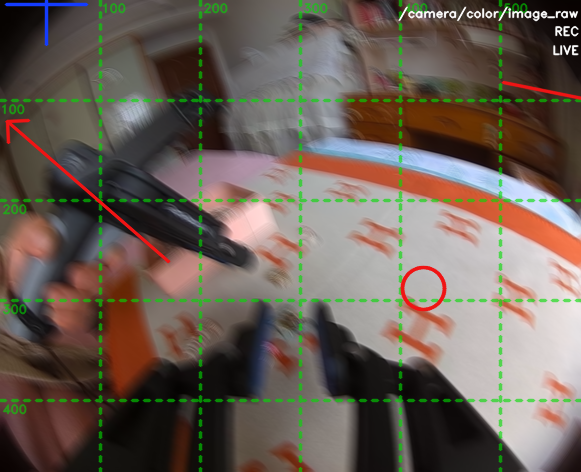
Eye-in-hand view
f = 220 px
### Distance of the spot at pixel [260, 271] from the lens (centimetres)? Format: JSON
{"estimate_cm": 24.5}

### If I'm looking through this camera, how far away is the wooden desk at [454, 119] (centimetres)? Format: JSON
{"estimate_cm": 64.4}

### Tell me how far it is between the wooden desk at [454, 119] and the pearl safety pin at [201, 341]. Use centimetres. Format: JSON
{"estimate_cm": 112.8}

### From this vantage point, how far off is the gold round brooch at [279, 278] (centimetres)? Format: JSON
{"estimate_cm": 22.5}

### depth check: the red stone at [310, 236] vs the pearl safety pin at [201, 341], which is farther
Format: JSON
{"estimate": "red stone"}

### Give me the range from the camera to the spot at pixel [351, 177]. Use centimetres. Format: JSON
{"estimate_cm": 35.7}

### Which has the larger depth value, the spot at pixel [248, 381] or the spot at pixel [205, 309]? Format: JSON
{"estimate": "spot at pixel [205, 309]"}

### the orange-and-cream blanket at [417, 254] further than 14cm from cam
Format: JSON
{"estimate": true}

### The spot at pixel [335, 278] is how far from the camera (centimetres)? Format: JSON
{"estimate_cm": 21.0}

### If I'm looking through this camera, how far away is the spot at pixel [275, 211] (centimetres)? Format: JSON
{"estimate_cm": 33.2}

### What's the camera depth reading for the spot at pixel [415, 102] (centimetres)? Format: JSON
{"estimate_cm": 74.2}

